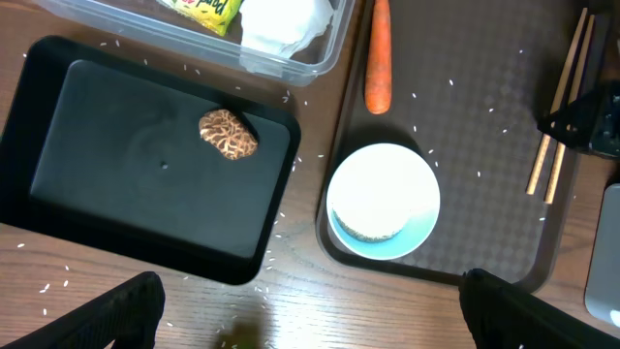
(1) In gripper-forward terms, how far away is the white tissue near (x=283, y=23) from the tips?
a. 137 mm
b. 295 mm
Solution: b
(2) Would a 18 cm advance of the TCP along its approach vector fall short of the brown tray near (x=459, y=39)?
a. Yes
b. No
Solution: a
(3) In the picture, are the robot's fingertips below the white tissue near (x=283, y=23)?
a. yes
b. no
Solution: a
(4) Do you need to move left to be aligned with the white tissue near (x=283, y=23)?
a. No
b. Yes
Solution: b
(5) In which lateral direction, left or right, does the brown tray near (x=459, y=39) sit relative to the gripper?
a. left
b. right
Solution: b
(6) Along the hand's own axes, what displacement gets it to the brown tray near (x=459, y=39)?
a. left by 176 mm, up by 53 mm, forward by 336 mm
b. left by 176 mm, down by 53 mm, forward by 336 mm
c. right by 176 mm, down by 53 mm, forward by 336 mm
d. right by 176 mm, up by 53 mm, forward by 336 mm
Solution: d
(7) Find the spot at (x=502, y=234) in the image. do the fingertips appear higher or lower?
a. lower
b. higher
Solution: a
